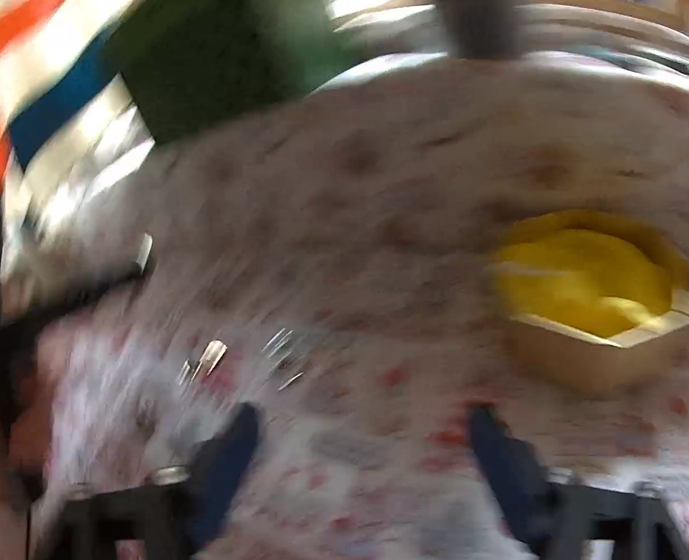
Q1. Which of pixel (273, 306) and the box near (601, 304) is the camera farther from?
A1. Pixel (273, 306) is the farther one.

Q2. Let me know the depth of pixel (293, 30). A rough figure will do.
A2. Close to 18 centimeters.

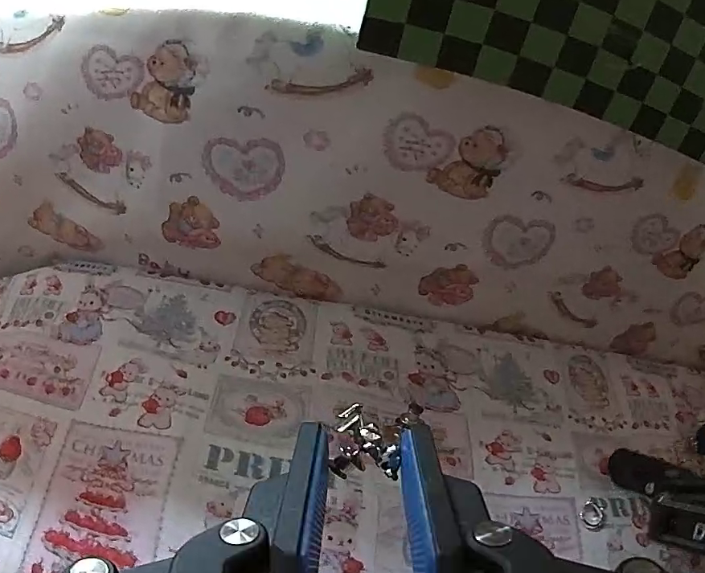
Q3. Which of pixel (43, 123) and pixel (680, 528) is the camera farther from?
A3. Pixel (43, 123) is the farther one.

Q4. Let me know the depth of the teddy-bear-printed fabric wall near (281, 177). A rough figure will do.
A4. Close to 21 centimeters.

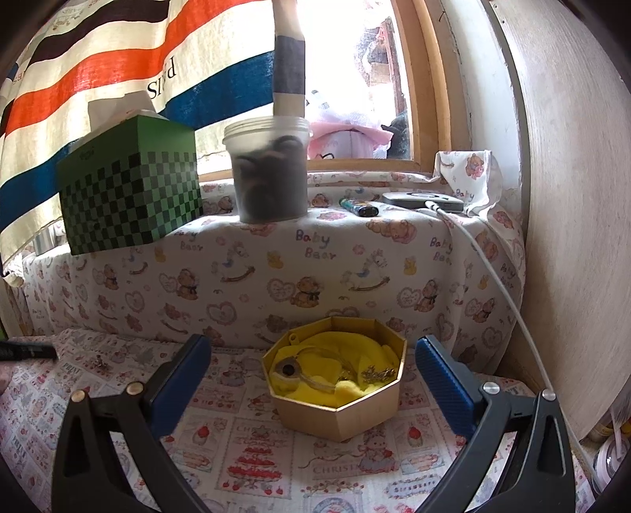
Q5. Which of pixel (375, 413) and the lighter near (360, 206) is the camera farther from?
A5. The lighter near (360, 206) is the farther one.

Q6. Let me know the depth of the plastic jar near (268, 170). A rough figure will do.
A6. Close to 21 centimeters.

